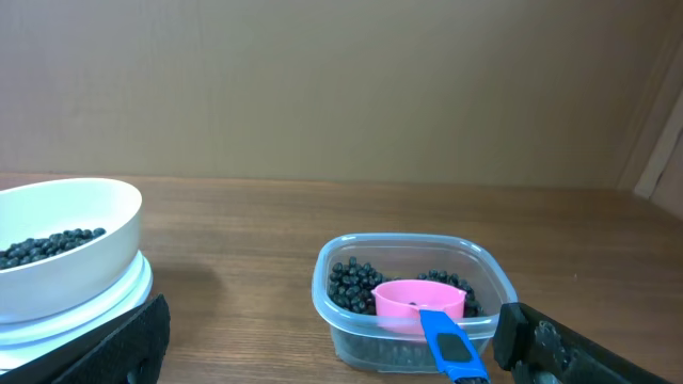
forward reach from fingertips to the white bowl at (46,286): 0.128 m
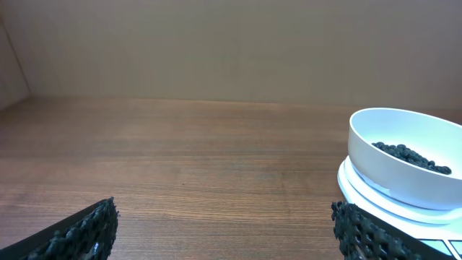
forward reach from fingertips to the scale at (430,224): 0.121 m
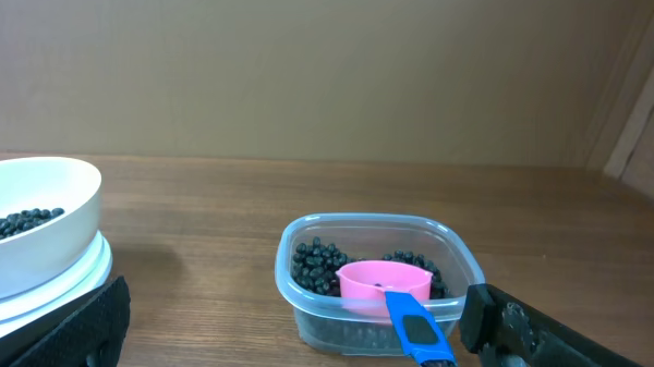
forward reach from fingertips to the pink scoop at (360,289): 0.134 m
